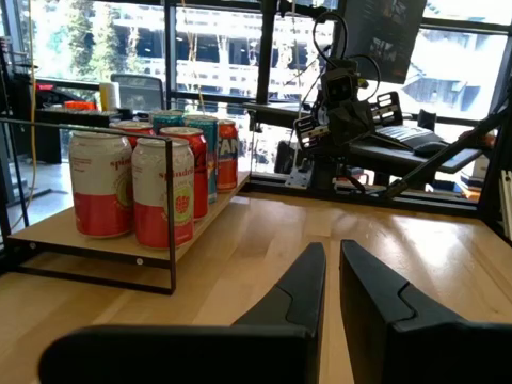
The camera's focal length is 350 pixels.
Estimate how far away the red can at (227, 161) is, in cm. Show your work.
Actual size ≈ 12.1 cm
Opposite edges: (226, 191), (229, 121)
Size in the image = sqrt((229 - 226)^2 + (191 - 121)^2) = 70 px
Distance from the camera = focal length * actual size / size in the image = 350 * 12.1 / 70 = 60.5 cm
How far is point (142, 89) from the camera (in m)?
2.912
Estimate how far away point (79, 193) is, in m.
0.383
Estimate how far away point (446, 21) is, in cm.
322.2
